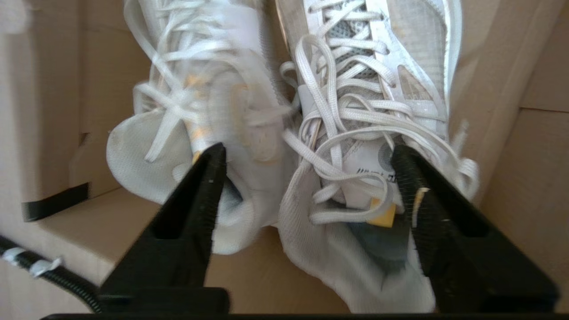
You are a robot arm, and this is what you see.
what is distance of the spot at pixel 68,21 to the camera 23 centimetres
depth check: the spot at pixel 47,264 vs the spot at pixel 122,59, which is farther the spot at pixel 47,264
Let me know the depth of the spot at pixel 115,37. 27 centimetres
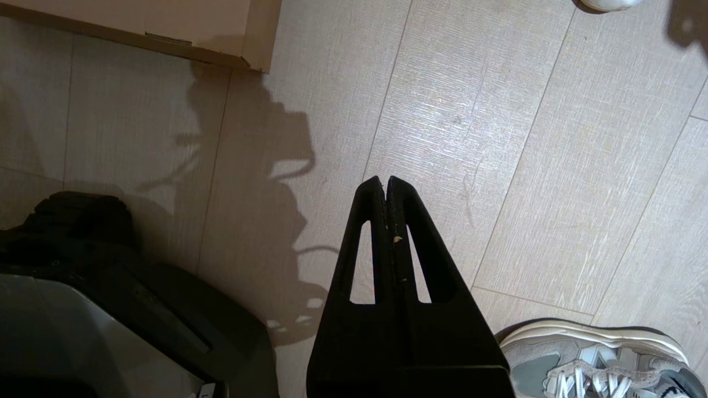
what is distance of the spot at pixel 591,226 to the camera 56 centimetres
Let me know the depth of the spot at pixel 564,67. 50 centimetres
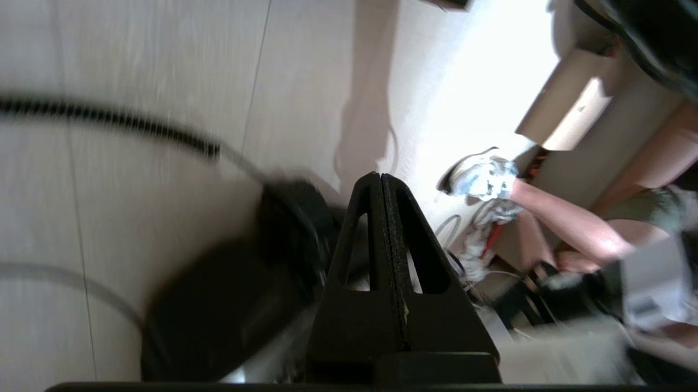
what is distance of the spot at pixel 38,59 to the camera 32 centimetres
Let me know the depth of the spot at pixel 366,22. 52 centimetres
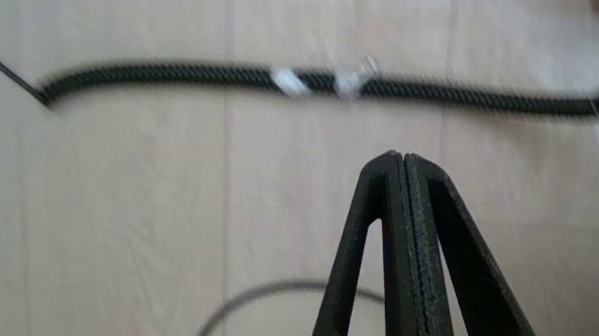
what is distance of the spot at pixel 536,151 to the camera 54 centimetres
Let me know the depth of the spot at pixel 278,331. 60 centimetres
